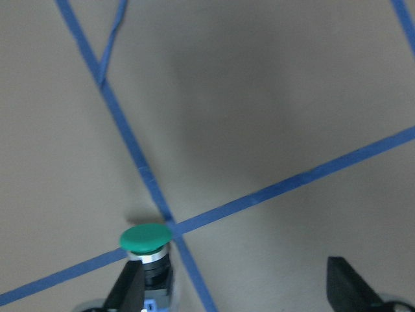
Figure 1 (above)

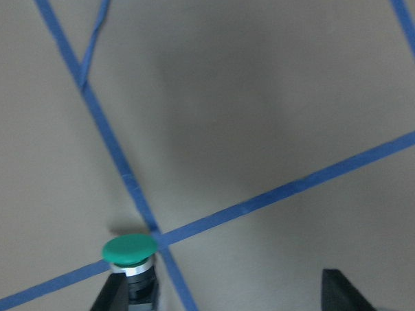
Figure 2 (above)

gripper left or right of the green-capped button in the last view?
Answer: right
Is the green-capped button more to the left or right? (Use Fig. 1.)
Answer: left
